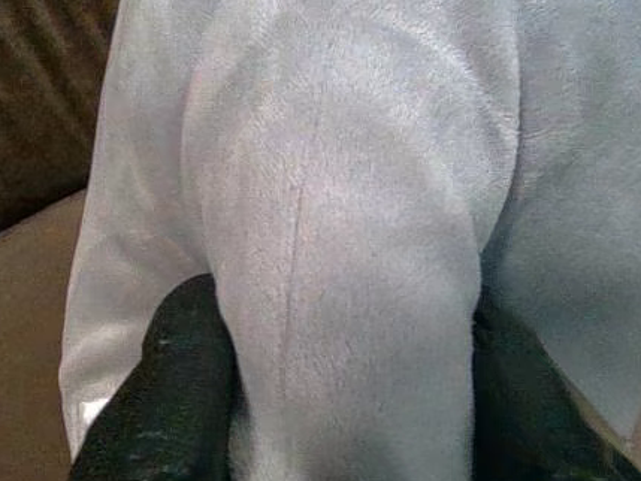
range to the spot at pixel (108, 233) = 5.4 in
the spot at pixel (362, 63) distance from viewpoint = 2.7 in
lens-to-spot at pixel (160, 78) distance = 4.2 in
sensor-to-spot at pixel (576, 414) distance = 2.4 in
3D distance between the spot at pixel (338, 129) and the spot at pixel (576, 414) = 1.5 in
